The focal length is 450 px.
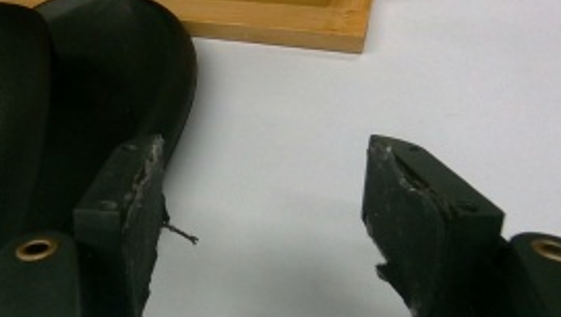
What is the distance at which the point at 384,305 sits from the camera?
0.449ft

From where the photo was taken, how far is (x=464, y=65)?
0.198 m

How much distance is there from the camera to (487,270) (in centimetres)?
7.3

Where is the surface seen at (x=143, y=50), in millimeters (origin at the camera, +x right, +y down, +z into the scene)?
(-61, -48, 193)

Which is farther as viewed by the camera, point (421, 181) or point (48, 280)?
point (421, 181)

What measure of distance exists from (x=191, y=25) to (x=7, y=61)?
102 millimetres

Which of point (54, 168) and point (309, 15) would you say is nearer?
point (54, 168)

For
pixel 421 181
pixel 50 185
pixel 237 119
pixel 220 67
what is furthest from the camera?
pixel 220 67

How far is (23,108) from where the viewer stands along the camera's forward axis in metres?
0.123

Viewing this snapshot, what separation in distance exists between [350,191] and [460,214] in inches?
3.55

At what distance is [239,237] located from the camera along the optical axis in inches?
5.98

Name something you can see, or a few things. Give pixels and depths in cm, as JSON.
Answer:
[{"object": "white-covered worktop", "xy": [510, 48], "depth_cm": 20.3}]

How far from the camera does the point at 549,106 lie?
18.1 cm

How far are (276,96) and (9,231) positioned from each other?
4.53 inches

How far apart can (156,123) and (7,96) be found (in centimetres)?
5.7

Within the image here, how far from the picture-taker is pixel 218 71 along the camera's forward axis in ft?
0.667

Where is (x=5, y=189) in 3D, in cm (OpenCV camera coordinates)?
(-7.4, 0.8, 11.2)

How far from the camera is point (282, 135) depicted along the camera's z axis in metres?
0.178
